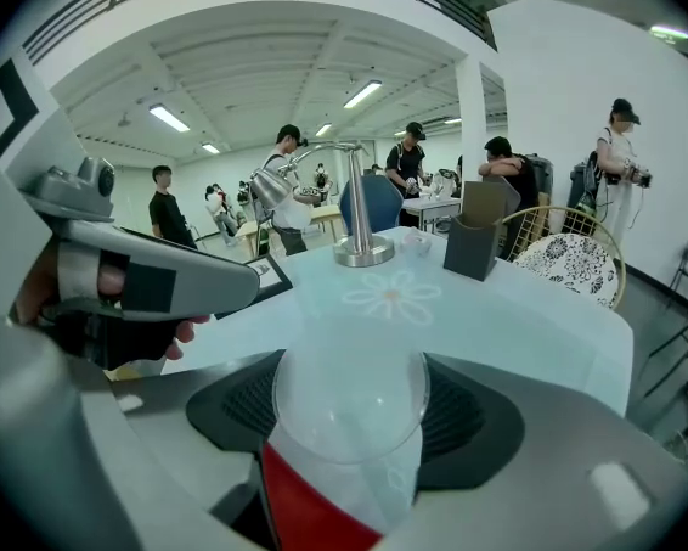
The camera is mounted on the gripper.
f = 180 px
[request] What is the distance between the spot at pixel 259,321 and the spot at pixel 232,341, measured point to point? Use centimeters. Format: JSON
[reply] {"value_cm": 5.0}
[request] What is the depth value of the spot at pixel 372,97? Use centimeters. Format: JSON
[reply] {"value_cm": 283.8}
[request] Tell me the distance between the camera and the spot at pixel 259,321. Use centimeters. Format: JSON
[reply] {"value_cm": 27.5}
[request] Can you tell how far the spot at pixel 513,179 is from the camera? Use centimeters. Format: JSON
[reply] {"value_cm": 101.1}
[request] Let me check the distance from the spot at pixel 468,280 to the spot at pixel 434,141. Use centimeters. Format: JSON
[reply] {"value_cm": 550.2}
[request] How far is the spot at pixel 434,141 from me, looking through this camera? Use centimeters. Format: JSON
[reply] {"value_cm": 387.4}
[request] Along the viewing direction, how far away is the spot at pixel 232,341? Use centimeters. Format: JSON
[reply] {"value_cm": 24.2}
